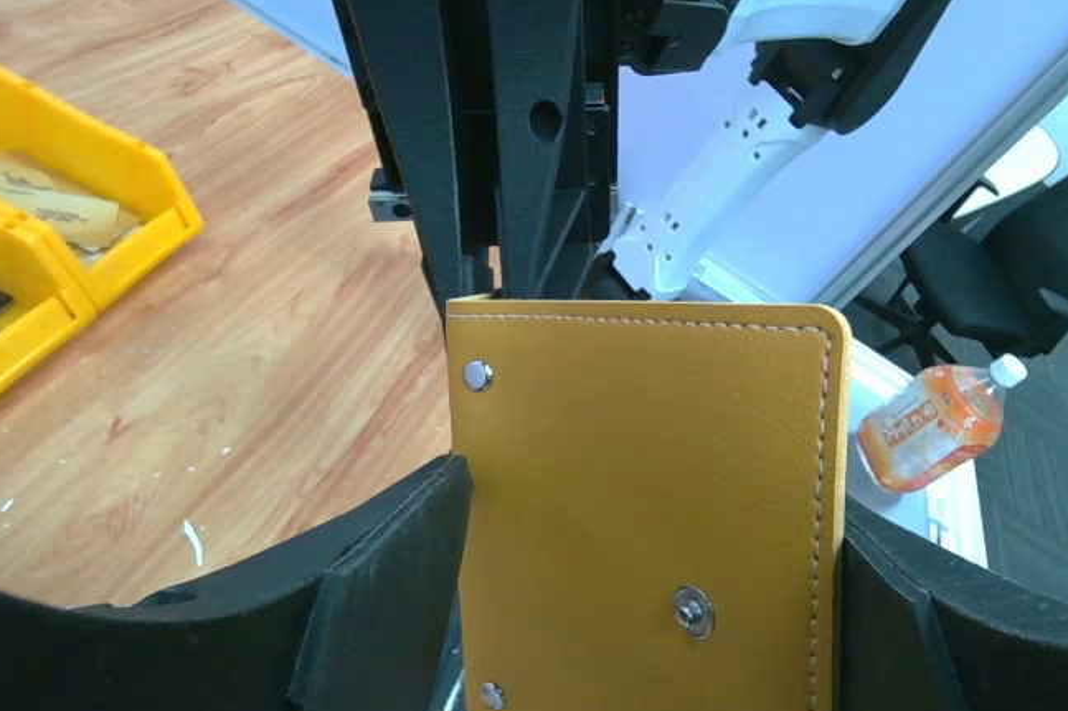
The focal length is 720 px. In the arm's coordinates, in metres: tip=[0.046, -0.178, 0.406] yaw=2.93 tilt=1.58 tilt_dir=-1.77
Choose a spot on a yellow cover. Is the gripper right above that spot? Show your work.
Yellow cover: at (649, 437)
Going straight down, the gripper lands: below the image
Error right in the image ≈ -0.005 m
Error up in the image ≈ -0.019 m, ignoring height (the point only appears above the landing spot because of the viewpoint)
Image right, in the arm's axes = (cos(yaw), sin(yaw)) = (cos(2.93), sin(2.93)) = (-0.978, 0.210)
Image up, in the arm's axes = (-sin(yaw), cos(yaw)) = (-0.210, -0.978)
Move = error right · image right + error up · image up = -0.005 · (-0.978, 0.210) + (-0.019) · (-0.210, -0.978) = (0.009, 0.018) m
Target = tip + move = (0.046, -0.178) + (0.009, 0.018) = (0.055, -0.160) m
Distance to move = √(0.009² + 0.018²) = 0.02012 m
Lined up (within 0.02 m)? 0.02012 ≥ 0.02, so no
